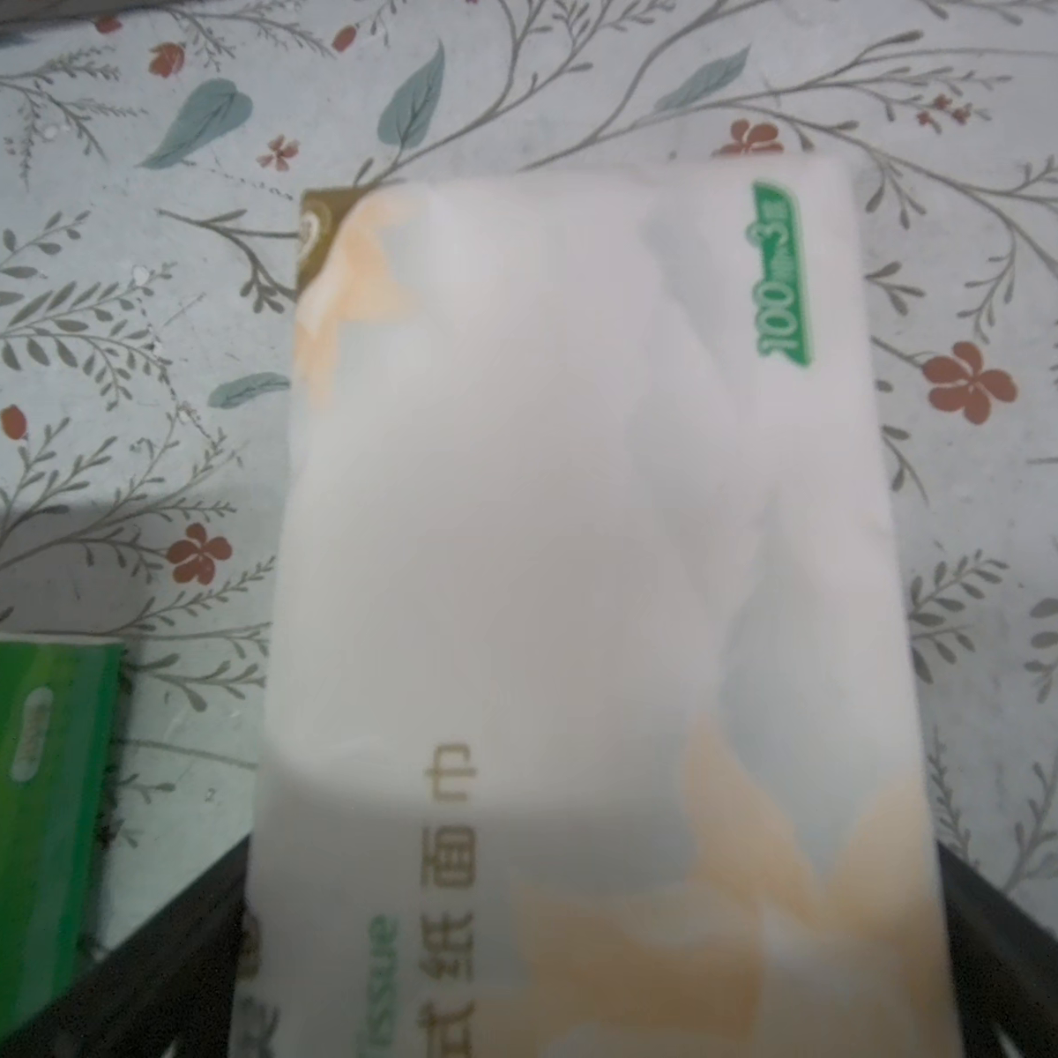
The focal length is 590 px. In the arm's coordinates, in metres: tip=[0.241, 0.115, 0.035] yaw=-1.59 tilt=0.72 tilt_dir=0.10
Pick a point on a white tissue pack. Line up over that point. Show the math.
White tissue pack: at (521, 339)
Going straight down, the gripper lands at: (605, 819)
Offset right in the picture ≈ -0.008 m
Offset up in the picture ≈ 0.070 m
Picture right, in the arm's axes = (cos(yaw), sin(yaw)) = (cos(-1.59), sin(-1.59)) = (-0.019, -1.000)
Picture up, in the arm's axes = (-sin(yaw), cos(yaw)) = (1.000, -0.019)
Move = offset right · picture right + offset up · picture up = -0.008 · (-0.019, -1.000) + 0.070 · (1.000, -0.019) = (0.070, 0.007) m
New position = tip + move = (0.241, 0.115) + (0.070, 0.007) = (0.311, 0.122) m
Length of the move = √(0.070² + 0.007²) = 0.070 m
Lined up before moving (within 0.02 m)? 0.070 ≥ 0.02, so no
